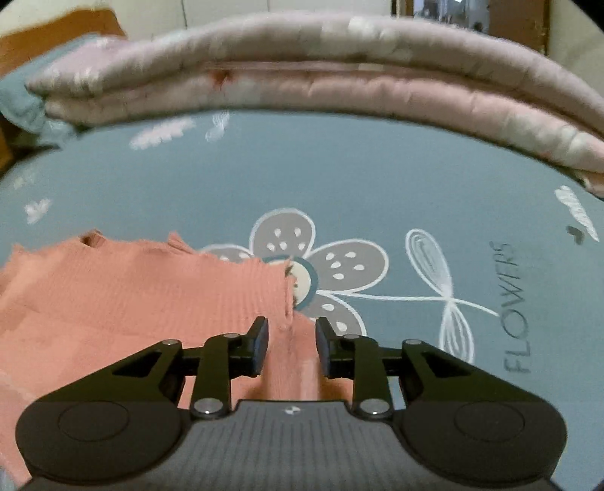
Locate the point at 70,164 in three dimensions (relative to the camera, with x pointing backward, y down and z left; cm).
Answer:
(-48.0, -22.9, 53.8)

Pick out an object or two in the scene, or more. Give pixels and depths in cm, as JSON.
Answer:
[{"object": "sheet", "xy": [415, 181], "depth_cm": 30.0}]

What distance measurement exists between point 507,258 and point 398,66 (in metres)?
0.365

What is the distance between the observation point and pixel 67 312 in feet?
0.634

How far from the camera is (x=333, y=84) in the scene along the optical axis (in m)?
0.417

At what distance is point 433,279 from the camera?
0.212 meters

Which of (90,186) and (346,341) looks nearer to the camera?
(346,341)

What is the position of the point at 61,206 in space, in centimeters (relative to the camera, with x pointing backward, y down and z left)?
(-35.9, -9.5, 41.2)

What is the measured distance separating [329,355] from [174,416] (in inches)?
2.32

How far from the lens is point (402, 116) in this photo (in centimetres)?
42.1

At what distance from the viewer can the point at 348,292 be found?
21.5 centimetres

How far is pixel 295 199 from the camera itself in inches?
11.60

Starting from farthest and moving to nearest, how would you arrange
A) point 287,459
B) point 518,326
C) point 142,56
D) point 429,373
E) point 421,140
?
point 142,56, point 421,140, point 518,326, point 429,373, point 287,459

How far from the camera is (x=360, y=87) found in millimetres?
405

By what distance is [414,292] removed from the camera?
0.207 m

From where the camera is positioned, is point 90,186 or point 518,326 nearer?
point 518,326

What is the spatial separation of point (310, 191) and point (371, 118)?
236mm

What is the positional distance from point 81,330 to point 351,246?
0.252m
